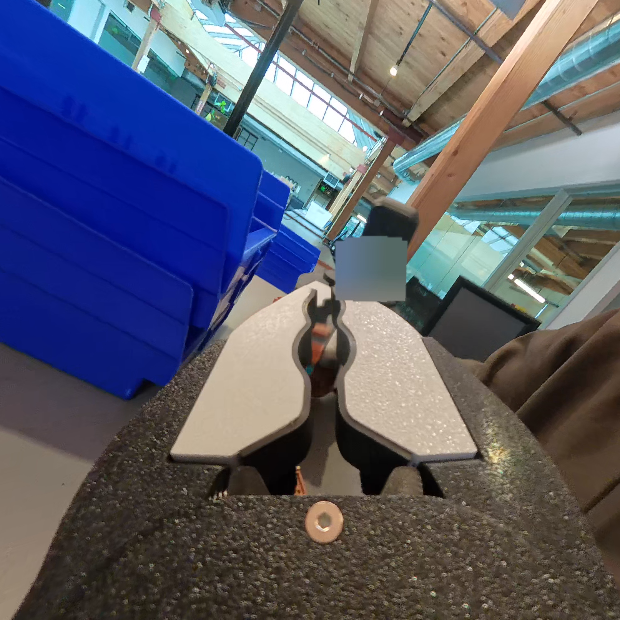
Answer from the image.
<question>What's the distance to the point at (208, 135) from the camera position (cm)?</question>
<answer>It's roughly 15.5cm from the lens.</answer>
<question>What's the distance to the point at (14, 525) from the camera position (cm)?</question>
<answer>It's roughly 13.6cm from the lens.</answer>
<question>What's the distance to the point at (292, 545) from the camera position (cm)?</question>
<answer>It's roughly 4.7cm from the lens.</answer>
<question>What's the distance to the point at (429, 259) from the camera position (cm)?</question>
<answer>It's roughly 439.2cm from the lens.</answer>
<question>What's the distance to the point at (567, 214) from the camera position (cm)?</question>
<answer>It's roughly 336.0cm from the lens.</answer>
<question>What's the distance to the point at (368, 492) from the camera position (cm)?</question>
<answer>It's roughly 26.5cm from the lens.</answer>
